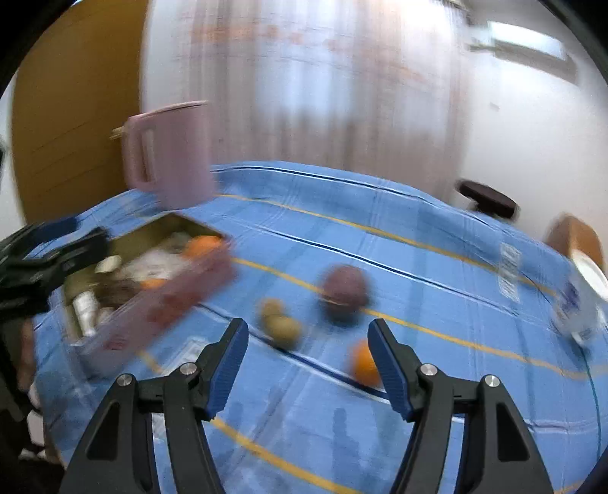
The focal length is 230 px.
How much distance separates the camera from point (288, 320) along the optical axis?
0.182 m

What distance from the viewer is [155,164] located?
0.366m

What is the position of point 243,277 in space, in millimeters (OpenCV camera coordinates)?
(-70, 17, 253)

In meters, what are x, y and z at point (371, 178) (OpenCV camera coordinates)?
(0.115, -0.148, 0.385)

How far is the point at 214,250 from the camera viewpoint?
8.43 inches

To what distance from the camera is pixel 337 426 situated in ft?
0.426

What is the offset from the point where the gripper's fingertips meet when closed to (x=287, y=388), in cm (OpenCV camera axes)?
(-1.5, 5.7, 2.4)

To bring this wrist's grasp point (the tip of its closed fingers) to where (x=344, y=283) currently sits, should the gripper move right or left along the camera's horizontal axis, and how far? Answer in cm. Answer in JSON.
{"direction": "right", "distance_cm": 3.0}

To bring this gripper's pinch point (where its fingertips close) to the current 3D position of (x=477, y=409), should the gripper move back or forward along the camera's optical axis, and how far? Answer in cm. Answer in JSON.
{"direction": "back", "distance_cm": 7.6}

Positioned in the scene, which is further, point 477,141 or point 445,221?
point 477,141

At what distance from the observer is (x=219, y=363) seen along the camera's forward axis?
7.8 centimetres

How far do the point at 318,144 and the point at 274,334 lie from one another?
1223 millimetres

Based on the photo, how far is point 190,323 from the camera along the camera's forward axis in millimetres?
195

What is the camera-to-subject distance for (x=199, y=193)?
0.423m

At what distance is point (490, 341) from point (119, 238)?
0.457 metres

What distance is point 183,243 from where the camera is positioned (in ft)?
0.983

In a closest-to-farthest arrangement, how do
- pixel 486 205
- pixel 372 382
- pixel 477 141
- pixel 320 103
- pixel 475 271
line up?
pixel 372 382 < pixel 475 271 < pixel 320 103 < pixel 486 205 < pixel 477 141

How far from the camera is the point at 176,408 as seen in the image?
0.170 feet

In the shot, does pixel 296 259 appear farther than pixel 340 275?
Yes

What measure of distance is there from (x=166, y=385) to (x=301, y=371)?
12.2cm

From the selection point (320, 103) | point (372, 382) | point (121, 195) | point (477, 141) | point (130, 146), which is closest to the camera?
point (372, 382)

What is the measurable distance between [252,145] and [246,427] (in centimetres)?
113.5

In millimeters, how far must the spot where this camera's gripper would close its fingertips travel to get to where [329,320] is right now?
84

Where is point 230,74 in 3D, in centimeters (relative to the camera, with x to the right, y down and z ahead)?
(-33.7, -82.8, 74.5)

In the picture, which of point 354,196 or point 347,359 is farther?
point 354,196

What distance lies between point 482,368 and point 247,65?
1.219 meters

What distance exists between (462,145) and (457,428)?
8.287ft
